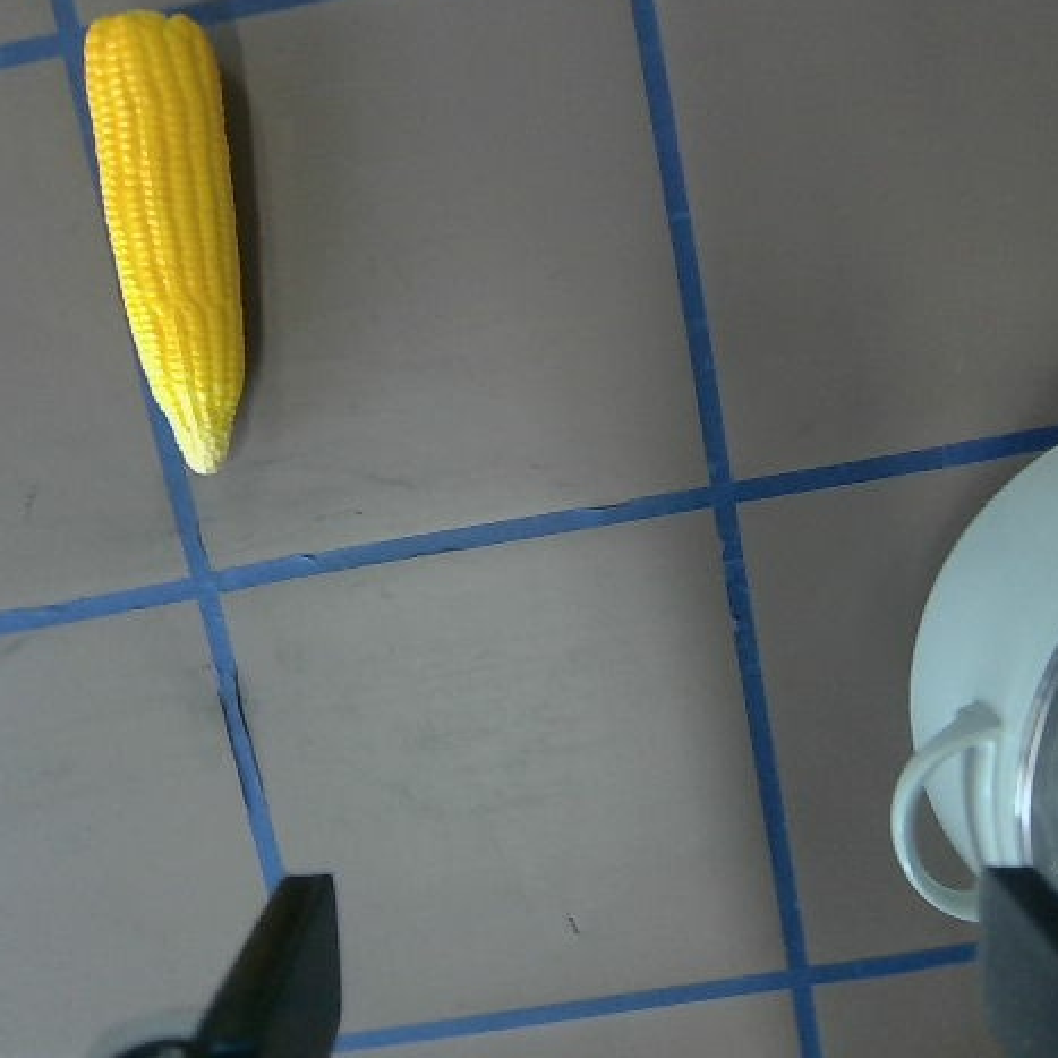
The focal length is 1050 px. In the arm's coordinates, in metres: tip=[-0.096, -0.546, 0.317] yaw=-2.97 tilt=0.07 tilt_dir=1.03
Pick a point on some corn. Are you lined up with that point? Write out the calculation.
Corn: at (150, 73)
Spot straight below the gripper: (627, 536)
Error right in the image ≈ -0.183 m
Error up in the image ≈ 0.190 m
Image right, in the arm's axes = (cos(yaw), sin(yaw)) = (cos(-2.97), sin(-2.97)) = (-0.985, -0.171)
Image up, in the arm's axes = (-sin(yaw), cos(yaw)) = (0.171, -0.985)
Move = error right × image right + error up × image up = -0.183 × (-0.985, -0.171) + 0.190 × (0.171, -0.985) = (0.213, -0.156) m
Goal = tip + move = (-0.096, -0.546) + (0.213, -0.156) = (0.117, -0.702) m
Length of the move = √(0.213² + (-0.156)²) = 0.264 m
Lined up (within 0.02 m)? 0.264 ≥ 0.02, so no
